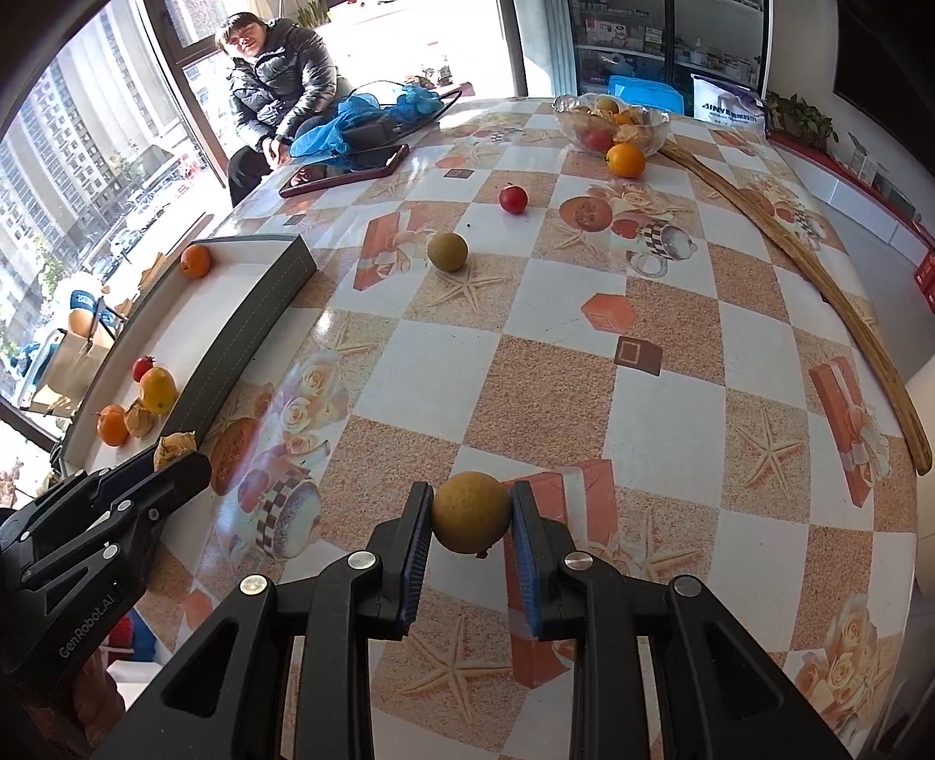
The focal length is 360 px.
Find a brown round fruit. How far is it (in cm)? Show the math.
Location: (447, 250)
Edge pixels: (426, 252), (468, 252)
Span in the image = 468 - 426 = 42 px
Real span: about 2.6 cm
Depth = focal length * real span / span in the image = 360 * 2.6 / 42 = 22.3 cm
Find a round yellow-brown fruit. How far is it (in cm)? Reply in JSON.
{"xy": [471, 510], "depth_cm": 10.1}
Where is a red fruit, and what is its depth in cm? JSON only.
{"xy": [513, 199], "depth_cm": 23.5}
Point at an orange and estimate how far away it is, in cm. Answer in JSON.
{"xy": [626, 159], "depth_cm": 24.2}
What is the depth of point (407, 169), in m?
0.32
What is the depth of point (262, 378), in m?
0.21
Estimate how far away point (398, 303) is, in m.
0.22
